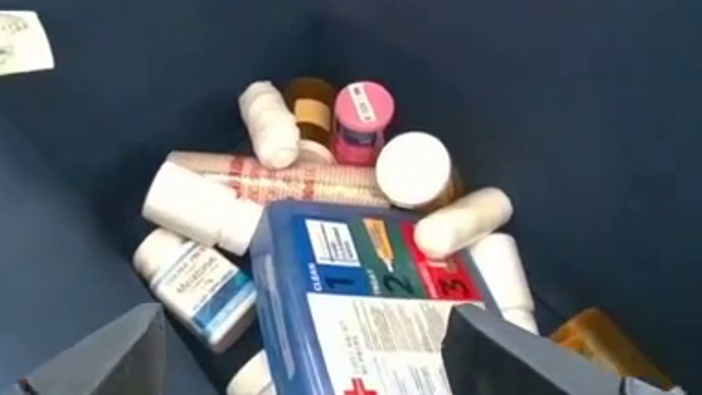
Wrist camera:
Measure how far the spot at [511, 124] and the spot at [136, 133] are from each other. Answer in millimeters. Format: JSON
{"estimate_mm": 231}
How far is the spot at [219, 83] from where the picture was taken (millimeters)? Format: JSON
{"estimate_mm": 399}
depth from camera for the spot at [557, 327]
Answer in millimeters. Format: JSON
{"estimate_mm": 399}
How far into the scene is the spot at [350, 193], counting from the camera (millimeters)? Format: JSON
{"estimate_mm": 397}
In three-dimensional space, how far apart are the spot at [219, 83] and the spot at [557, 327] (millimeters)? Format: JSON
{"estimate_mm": 271}
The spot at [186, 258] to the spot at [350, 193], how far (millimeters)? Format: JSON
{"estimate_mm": 114}
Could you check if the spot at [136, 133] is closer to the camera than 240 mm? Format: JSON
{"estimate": false}
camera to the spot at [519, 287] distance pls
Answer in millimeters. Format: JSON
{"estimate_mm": 384}
